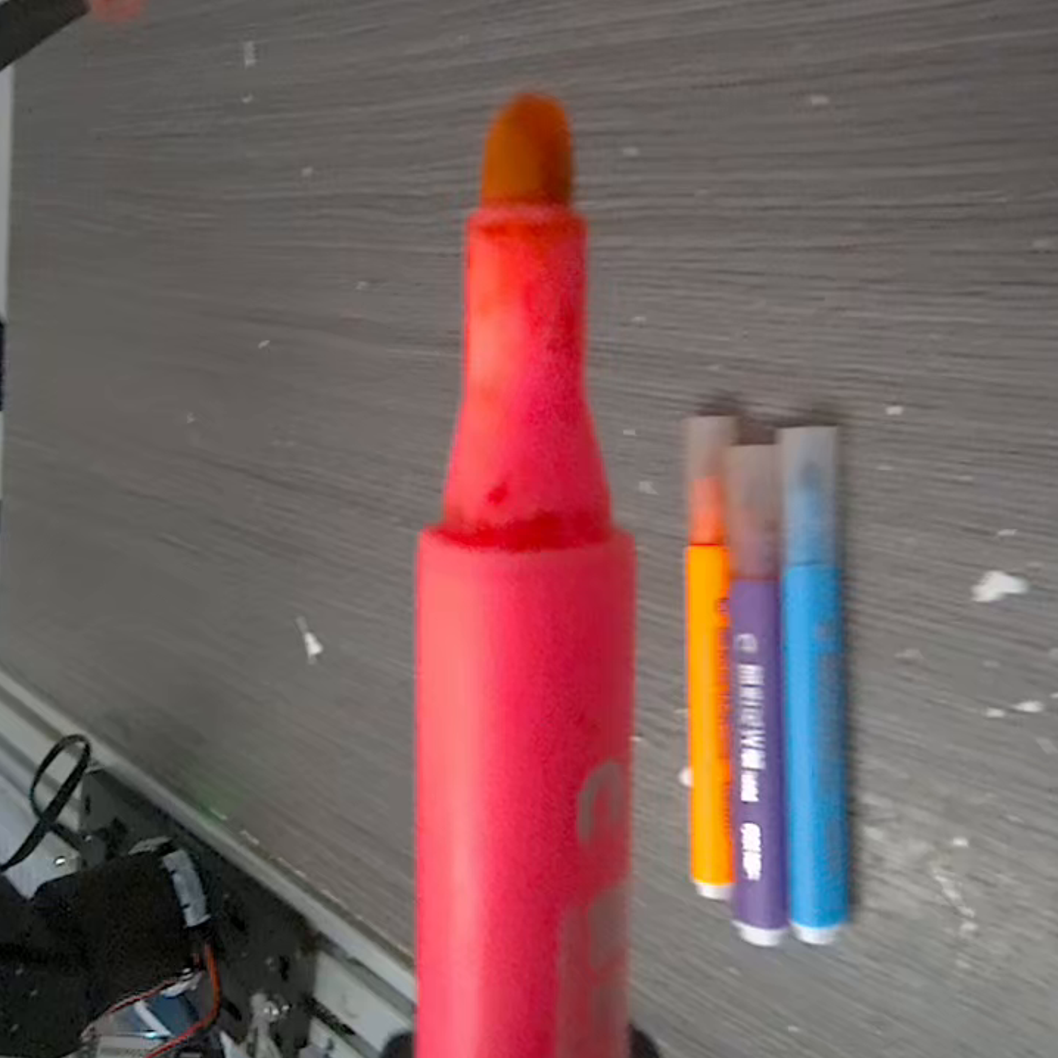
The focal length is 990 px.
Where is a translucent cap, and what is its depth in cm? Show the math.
Position in the image: (806, 447)
Edge pixels: (807, 428), (809, 563)
Size in the image = sqrt((809 - 807)**2 + (563 - 428)**2) = 135 px
Real size ~ 3.4 cm
Distance = focal length * real size / size in the image = 990 * 3.4 / 135 = 24.9 cm
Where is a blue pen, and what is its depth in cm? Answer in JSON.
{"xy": [817, 796], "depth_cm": 26.9}
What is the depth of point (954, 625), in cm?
25.6
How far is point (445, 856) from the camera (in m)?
0.064
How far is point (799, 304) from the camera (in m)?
0.280
